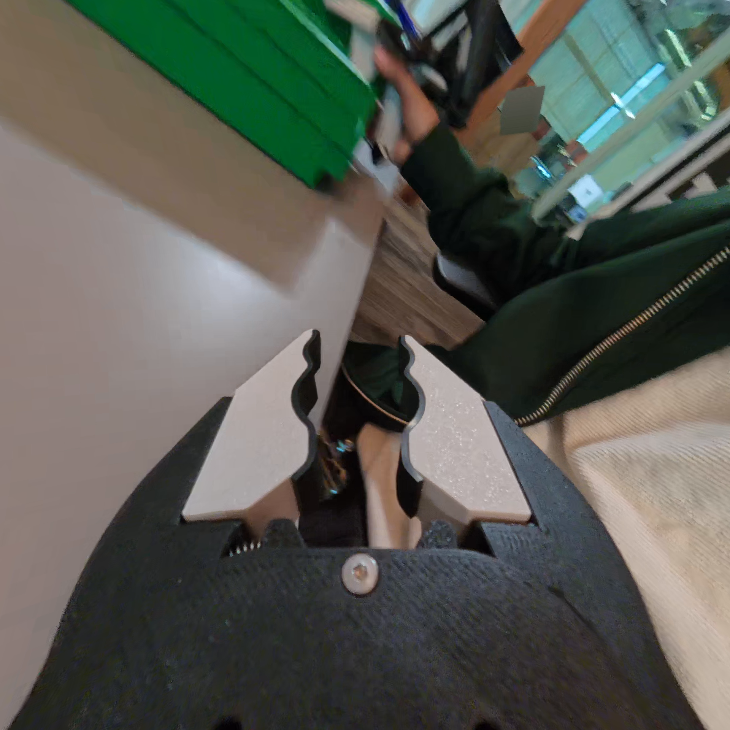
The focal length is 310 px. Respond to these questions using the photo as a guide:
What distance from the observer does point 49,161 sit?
0.156 metres

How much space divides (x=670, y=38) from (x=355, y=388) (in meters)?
5.972

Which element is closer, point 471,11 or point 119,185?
point 119,185

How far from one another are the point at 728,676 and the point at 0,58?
1.504ft

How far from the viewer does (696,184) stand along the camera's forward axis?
0.587 m

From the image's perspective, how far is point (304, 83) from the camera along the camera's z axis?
0.229m

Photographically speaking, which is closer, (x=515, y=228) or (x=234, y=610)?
(x=234, y=610)

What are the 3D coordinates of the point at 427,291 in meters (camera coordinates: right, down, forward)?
(0.425, -0.500, 2.083)

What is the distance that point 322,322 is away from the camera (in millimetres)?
219

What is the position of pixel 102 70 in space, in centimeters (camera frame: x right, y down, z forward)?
(-18.1, -20.3, 21.1)

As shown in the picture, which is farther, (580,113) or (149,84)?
(580,113)

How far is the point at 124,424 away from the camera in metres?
0.121

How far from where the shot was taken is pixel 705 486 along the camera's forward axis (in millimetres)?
152

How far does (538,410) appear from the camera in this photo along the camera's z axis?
231 mm

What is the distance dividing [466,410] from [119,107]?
0.954 feet

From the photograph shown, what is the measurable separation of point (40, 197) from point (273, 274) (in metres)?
0.114

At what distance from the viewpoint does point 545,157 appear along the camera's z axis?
435.2 centimetres
